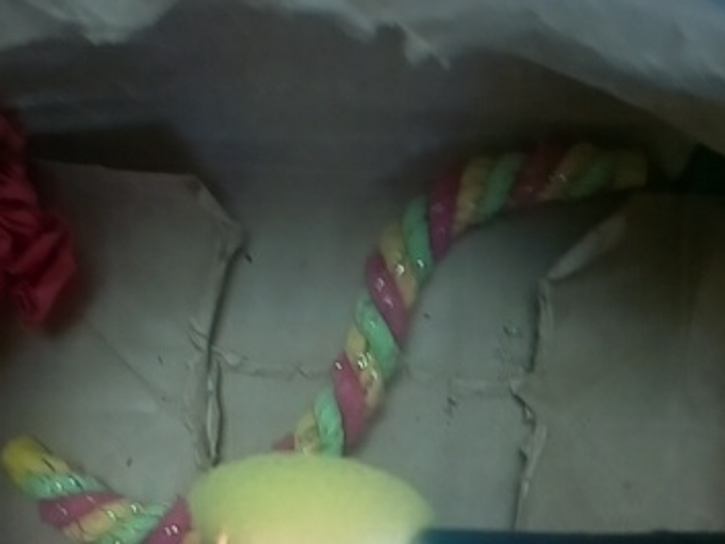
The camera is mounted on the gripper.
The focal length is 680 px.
- How far back from the lens is the spot at (534,137)? A rough figure will do. Spell it out.
- twenty-four centimetres
- Given the spot at (66,196) and the spot at (462,297), return the one farther from the camera.
- the spot at (462,297)
- The spot at (668,211) is less than 20 centimetres from camera, true? True or false?
- false
- Which of the spot at (33,479) and the spot at (406,118) is the camera farther from?
- the spot at (406,118)
- What's the distance to the spot at (382,132) from the camera position? A rough figure will do. Spell it out.
- twenty-four centimetres
